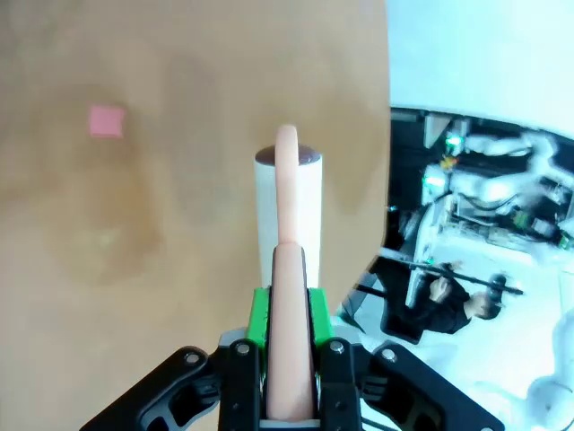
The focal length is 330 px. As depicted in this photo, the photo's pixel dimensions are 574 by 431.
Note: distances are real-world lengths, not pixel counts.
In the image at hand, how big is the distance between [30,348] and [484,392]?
81.4 centimetres

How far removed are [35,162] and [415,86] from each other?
1.244 metres

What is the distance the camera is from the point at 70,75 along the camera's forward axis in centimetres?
15.0

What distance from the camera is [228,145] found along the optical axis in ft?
0.914

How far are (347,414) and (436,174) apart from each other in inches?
66.60

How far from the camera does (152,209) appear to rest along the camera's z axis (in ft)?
0.753

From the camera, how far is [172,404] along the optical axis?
83mm

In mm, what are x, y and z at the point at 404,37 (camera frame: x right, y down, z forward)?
(441, -686, 1033)

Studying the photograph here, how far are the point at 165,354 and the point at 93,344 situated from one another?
8.0 cm

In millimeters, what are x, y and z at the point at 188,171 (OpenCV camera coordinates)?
(-78, -38, 250)

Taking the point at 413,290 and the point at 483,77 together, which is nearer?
the point at 483,77

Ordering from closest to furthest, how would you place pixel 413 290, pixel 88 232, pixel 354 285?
pixel 88 232
pixel 354 285
pixel 413 290

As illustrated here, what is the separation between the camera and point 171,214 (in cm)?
24.6

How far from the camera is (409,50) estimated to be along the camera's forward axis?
1048 mm

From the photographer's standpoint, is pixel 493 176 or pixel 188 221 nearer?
pixel 188 221

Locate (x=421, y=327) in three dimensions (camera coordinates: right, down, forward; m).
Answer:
(0.917, 0.723, 1.994)

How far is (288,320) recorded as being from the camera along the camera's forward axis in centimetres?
11.5

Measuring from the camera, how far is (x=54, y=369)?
17.4cm

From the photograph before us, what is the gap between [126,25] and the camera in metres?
0.168

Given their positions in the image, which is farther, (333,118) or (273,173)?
(333,118)

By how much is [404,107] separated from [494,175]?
0.690 meters

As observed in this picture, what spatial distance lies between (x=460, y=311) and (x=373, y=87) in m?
2.013

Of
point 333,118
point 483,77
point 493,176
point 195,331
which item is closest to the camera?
point 195,331
